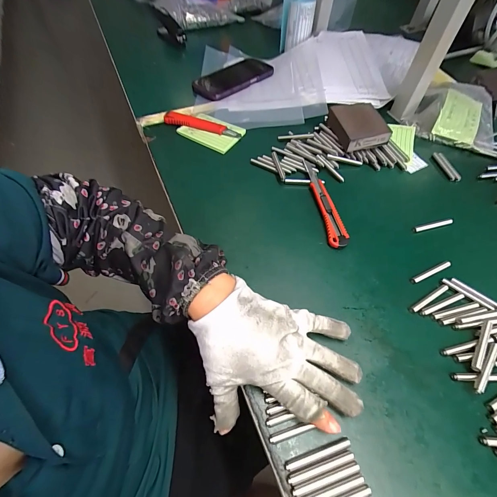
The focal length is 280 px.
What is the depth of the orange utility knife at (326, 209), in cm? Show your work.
Opposite edges: (310, 163), (337, 248)
True span across the view ≈ 12.3 cm
Span in pixels = √((337 − 310)² + (248 − 163)²) = 89 px
Depth = focal length × true span / span in pixels = 280 × 12.3 / 89 = 38.7 cm
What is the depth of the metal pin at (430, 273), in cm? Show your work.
Opposite edges: (411, 282), (450, 262)
True span across the view ≈ 5.3 cm
Span in pixels = √((450 − 411)² + (282 − 262)²) = 44 px
Depth = focal length × true span / span in pixels = 280 × 5.3 / 44 = 33.7 cm
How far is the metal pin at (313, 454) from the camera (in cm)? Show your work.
Opposite edges: (285, 467), (349, 441)
True span across the view ≈ 5.9 cm
Span in pixels = √((349 − 285)² + (467 − 441)²) = 69 px
Depth = focal length × true span / span in pixels = 280 × 5.9 / 69 = 23.9 cm
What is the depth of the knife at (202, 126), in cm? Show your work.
Opposite edges: (163, 118), (239, 134)
True span across the view ≈ 13.1 cm
Span in pixels = √((239 − 163)² + (134 − 118)²) = 78 px
Depth = focal length × true span / span in pixels = 280 × 13.1 / 78 = 47.0 cm
